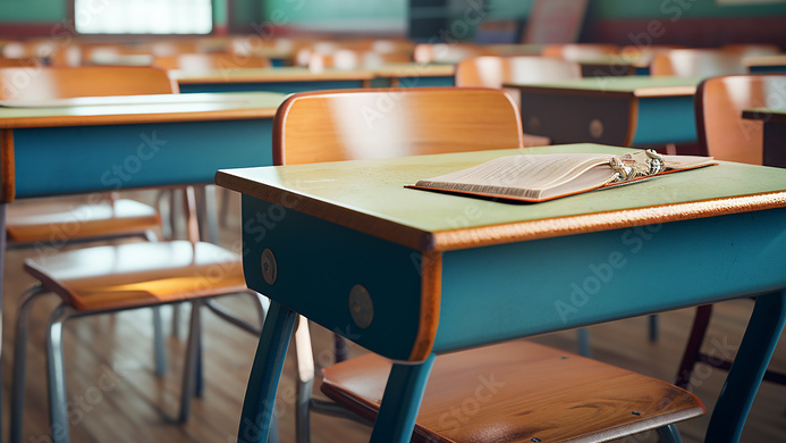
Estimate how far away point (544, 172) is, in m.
0.98
